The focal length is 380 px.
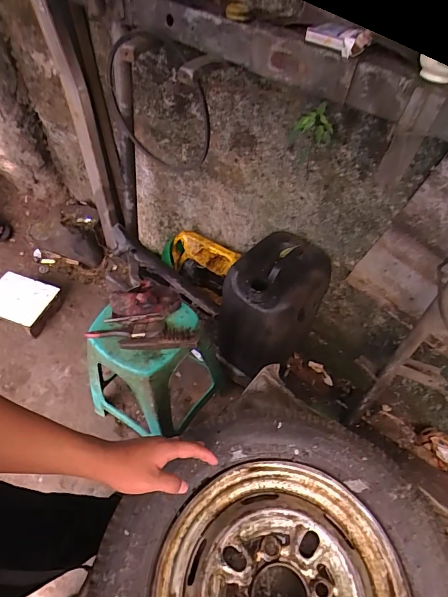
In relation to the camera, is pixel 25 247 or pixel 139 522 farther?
pixel 25 247

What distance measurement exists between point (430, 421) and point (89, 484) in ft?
3.511

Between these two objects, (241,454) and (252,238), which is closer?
(241,454)

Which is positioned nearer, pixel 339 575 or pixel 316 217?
pixel 339 575

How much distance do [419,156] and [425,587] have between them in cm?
72.6

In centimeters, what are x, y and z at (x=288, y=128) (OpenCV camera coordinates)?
(15.3, -40.7, 92.1)

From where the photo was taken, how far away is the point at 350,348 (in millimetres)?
1274

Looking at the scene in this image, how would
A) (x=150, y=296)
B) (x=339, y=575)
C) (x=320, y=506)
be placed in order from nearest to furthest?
(x=339, y=575) → (x=320, y=506) → (x=150, y=296)

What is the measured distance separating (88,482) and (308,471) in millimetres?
825

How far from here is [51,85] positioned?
4.207 ft

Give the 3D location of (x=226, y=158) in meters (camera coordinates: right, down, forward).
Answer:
(0.007, -0.398, 1.096)

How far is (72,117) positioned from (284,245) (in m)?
0.819

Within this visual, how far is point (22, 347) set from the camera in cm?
142.0

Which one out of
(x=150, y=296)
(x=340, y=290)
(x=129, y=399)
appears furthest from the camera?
(x=129, y=399)

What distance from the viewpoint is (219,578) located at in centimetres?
51.7

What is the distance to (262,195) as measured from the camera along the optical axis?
1.100 meters

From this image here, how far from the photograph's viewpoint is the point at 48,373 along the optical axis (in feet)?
4.549

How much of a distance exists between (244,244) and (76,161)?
0.733m

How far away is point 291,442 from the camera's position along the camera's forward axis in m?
0.599

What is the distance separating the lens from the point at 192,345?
0.932 meters

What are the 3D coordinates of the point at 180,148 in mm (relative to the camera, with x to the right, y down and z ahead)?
(-129, -446, 1146)

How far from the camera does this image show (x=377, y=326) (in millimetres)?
1139

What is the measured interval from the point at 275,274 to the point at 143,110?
0.643 m
